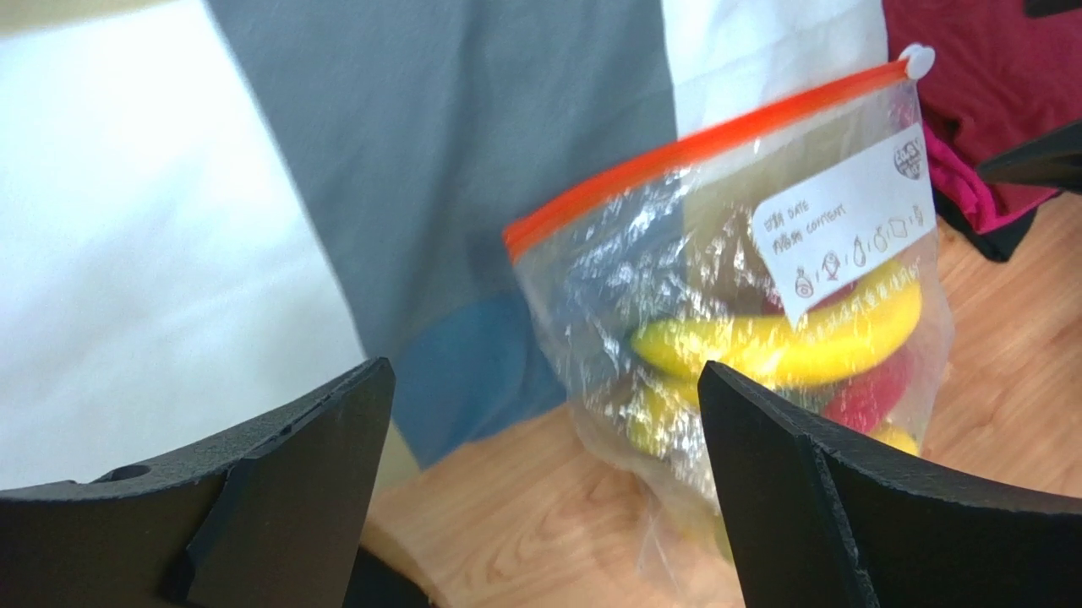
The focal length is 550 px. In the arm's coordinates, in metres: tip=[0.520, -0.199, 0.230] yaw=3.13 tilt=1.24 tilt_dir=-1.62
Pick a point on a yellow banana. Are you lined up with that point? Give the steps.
Yellow banana: pixel (775, 342)
Spot straight below the gripper: (510, 457)
Offset right in the picture ≈ 0.116 m
Offset up in the picture ≈ 0.041 m
Picture right, in the arm's axes = (cos(yaw), sin(yaw)) = (cos(3.13), sin(3.13)) = (-1.000, 0.012)
Picture up, in the arm's axes = (-sin(yaw), cos(yaw)) = (-0.012, -1.000)
Move = offset right · picture right + offset up · picture up = 0.116 · (-1.000, 0.012) + 0.041 · (-0.012, -1.000) = (-0.116, -0.040) m
Target = tip + move = (0.520, -0.199) + (-0.116, -0.040) = (0.404, -0.239) m
Distance to move = √((-0.116)² + (-0.040)²) = 0.123 m
Lined up (within 0.02 m)? 0.123 ≥ 0.02, so no
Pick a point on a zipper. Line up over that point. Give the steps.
Zipper: pixel (699, 146)
Spot straight below the gripper: (510, 457)
Offset right in the picture ≈ 0.074 m
Offset up in the picture ≈ 0.121 m
Picture right, in the arm's axes = (cos(yaw), sin(yaw)) = (cos(3.13), sin(3.13)) = (-1.000, 0.012)
Picture up, in the arm's axes = (-sin(yaw), cos(yaw)) = (-0.012, -1.000)
Move = offset right · picture right + offset up · picture up = 0.074 · (-1.000, 0.012) + 0.121 · (-0.012, -1.000) = (-0.075, -0.120) m
Target = tip + move = (0.520, -0.199) + (-0.075, -0.120) = (0.445, -0.319) m
Distance to move = √((-0.075)² + (-0.120)²) = 0.142 m
Lined up before the move (within 0.02 m)? 0.142 ≥ 0.02, so no
